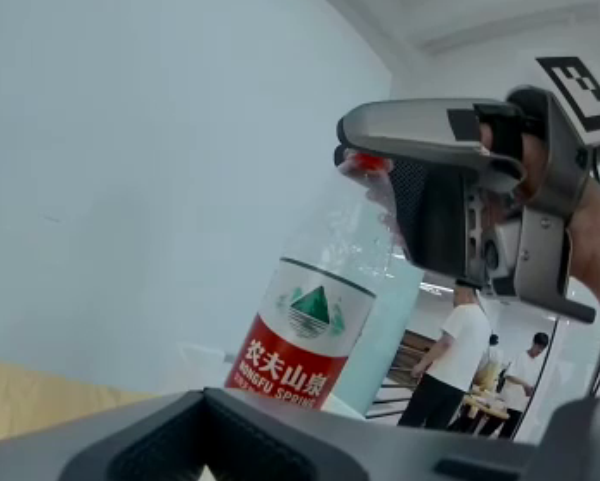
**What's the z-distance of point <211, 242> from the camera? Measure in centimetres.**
85.6

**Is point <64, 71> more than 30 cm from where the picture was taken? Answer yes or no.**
Yes

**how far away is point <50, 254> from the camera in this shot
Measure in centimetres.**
49.9

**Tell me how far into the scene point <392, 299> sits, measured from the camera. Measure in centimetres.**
153.4

